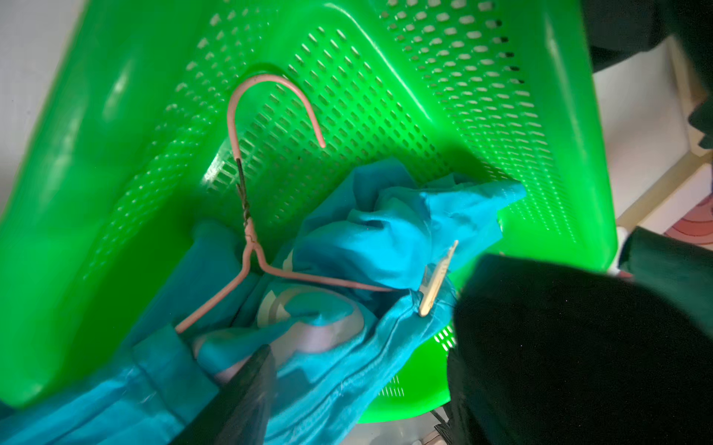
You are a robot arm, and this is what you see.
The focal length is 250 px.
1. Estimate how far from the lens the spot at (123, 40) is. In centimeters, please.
5.9 centimeters
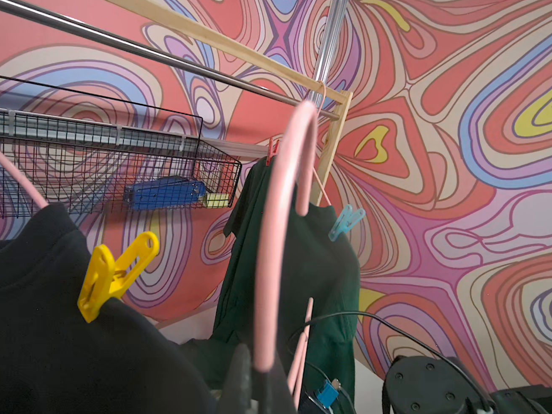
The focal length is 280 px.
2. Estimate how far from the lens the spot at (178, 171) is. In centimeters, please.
63.6 centimeters
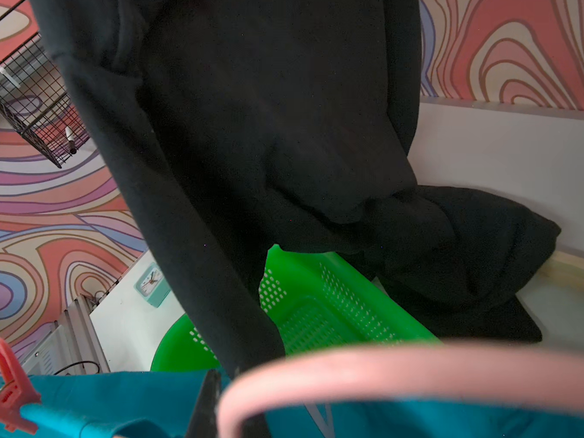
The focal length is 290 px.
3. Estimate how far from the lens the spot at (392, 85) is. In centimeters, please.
37.1 centimeters
